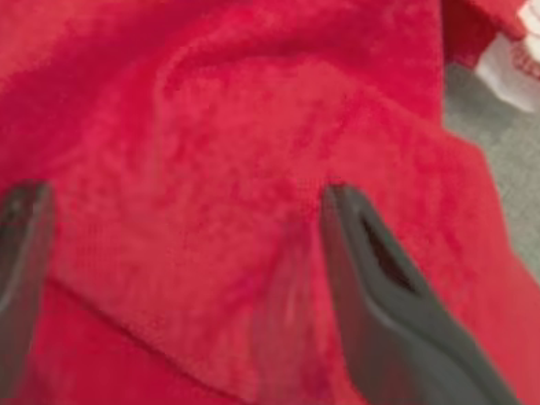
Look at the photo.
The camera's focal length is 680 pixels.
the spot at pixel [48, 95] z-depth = 99 millimetres
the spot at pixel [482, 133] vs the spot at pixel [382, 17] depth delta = 29 millimetres
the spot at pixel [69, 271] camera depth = 102 millimetres
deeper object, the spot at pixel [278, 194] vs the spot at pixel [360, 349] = The spot at pixel [278, 194]
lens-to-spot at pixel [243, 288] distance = 106 millimetres
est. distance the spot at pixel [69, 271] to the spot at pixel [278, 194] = 35 millimetres
